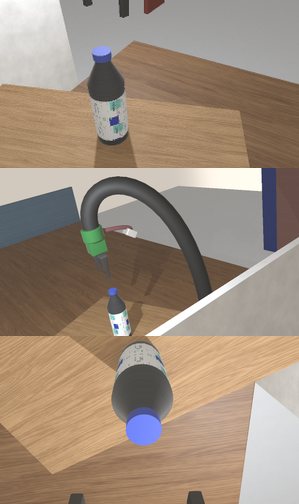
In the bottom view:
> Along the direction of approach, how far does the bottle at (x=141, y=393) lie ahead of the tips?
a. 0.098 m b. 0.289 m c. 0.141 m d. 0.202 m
a
